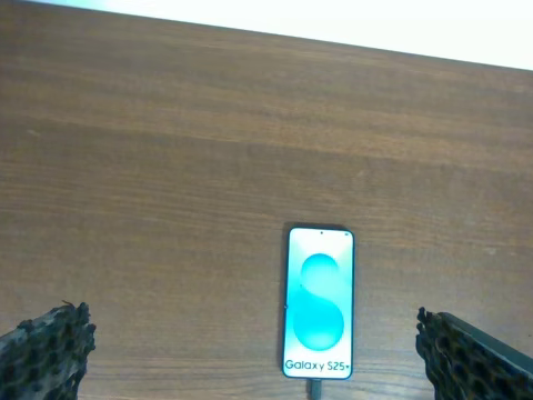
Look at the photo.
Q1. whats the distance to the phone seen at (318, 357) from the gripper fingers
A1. Roughly 32.0 cm.

